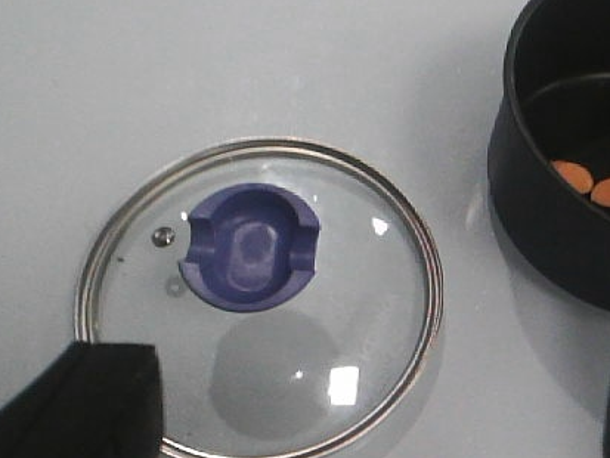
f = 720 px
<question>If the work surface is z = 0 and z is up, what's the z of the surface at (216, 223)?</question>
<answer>about 5.6 centimetres</answer>
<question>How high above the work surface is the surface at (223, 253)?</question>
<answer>about 5.2 centimetres</answer>
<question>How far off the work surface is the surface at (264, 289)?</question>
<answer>about 5.4 centimetres</answer>
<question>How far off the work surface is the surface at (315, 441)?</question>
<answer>about 0.0 centimetres</answer>
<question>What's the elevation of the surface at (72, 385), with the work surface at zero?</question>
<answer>about 24.1 centimetres</answer>
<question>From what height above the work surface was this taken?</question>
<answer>about 33.1 centimetres</answer>
